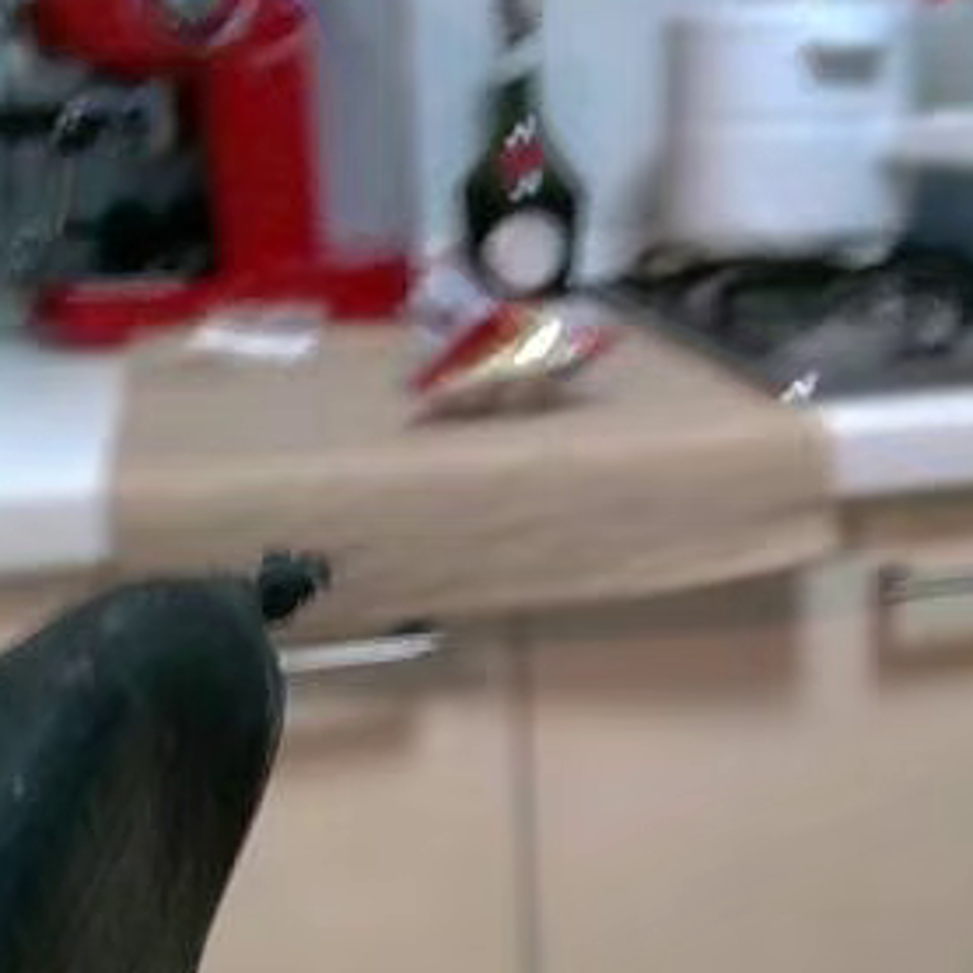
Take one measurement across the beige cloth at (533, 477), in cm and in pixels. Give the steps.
True span ≈ 32.3 cm
Endpoints: (113, 477), (827, 477)
Span in pixels = 827 − 113 = 714 px
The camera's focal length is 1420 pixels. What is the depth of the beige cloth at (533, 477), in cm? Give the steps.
Depth = focal length × true span ÷ span in pixels = 1420 × 32.3 ÷ 714 = 64.2 cm
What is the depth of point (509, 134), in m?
1.061
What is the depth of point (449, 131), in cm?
113.7
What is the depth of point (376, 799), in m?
0.683
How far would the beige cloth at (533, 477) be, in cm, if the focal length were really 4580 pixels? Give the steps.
Depth = focal length × true span ÷ span in pixels = 4580 × 32.3 ÷ 714 = 207.2 cm
